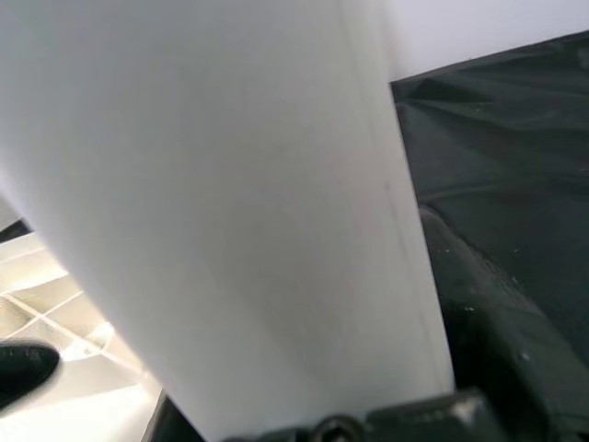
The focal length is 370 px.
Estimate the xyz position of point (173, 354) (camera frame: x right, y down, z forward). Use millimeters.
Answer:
(-21, 24, 64)

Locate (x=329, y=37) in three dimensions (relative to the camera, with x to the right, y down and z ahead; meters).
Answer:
(0.005, -0.024, 0.050)

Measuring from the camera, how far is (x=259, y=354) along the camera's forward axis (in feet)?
0.209

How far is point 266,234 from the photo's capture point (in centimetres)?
5.7

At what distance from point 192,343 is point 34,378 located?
4.84 inches

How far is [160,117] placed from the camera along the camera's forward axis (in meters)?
0.052

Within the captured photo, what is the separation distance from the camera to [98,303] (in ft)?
0.205

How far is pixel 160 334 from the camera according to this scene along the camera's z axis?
2.49 inches

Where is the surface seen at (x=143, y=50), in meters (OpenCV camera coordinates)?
(-0.020, -0.022, 0.049)

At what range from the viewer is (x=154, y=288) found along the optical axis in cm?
6.0

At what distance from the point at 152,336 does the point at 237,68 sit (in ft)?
0.149

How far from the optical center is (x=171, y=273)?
59mm

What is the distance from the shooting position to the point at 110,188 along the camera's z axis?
0.179 ft

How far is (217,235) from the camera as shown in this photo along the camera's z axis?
0.057 meters

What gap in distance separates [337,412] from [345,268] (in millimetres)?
27

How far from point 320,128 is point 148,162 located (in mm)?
25
